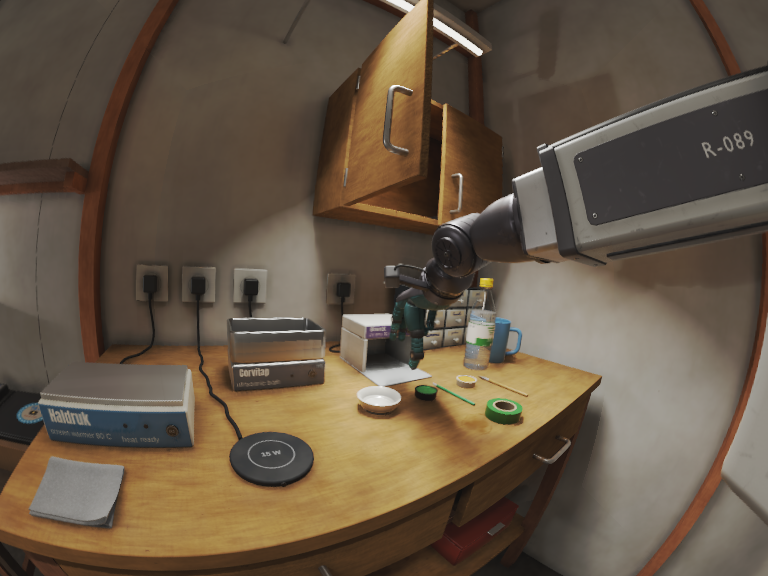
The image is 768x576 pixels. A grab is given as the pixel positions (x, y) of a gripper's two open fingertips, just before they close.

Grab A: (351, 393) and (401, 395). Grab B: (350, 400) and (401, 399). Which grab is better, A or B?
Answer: B

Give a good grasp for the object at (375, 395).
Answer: [[351, 403], [405, 408]]

